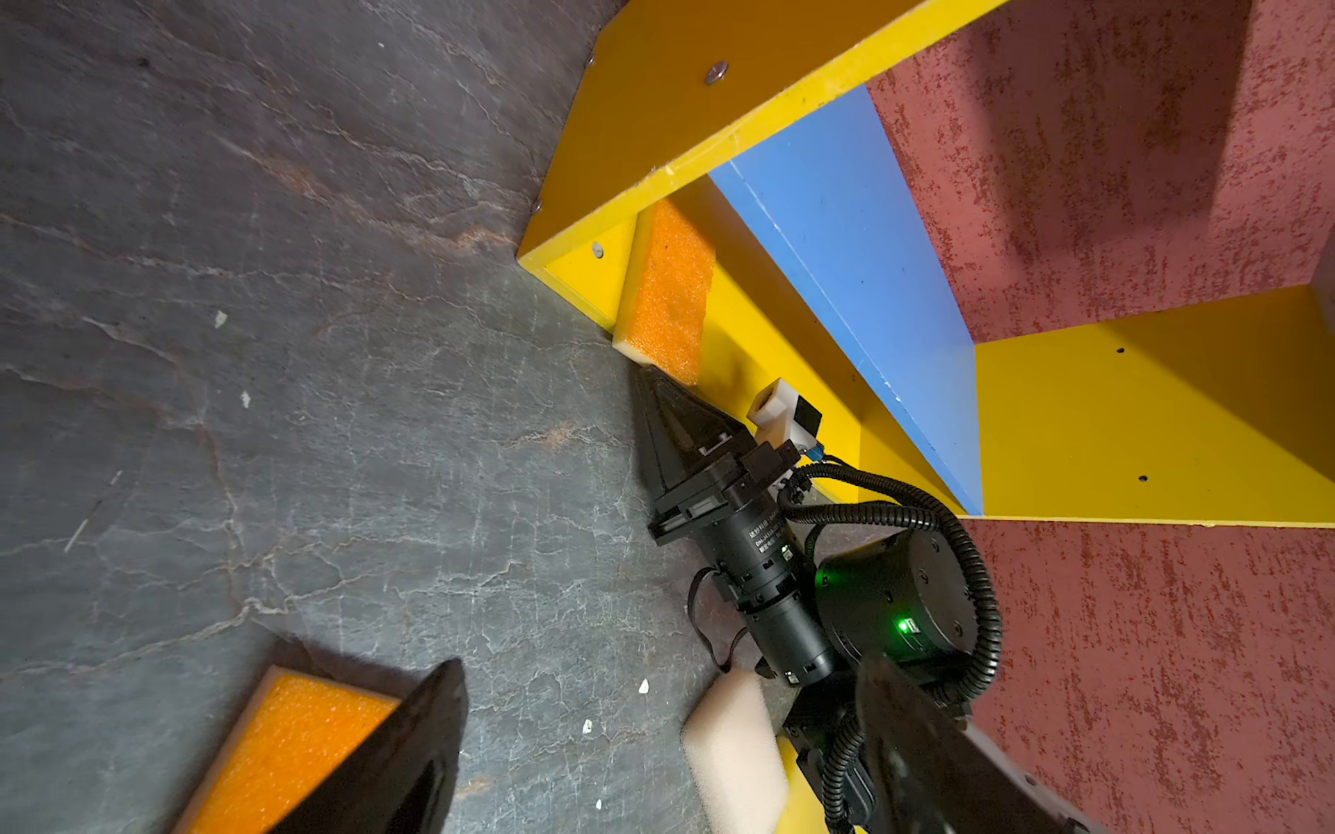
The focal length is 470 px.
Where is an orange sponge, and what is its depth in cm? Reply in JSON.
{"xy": [669, 276], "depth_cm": 33.0}
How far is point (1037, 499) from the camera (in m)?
0.478
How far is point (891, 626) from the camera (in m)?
0.225
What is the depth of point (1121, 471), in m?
0.441
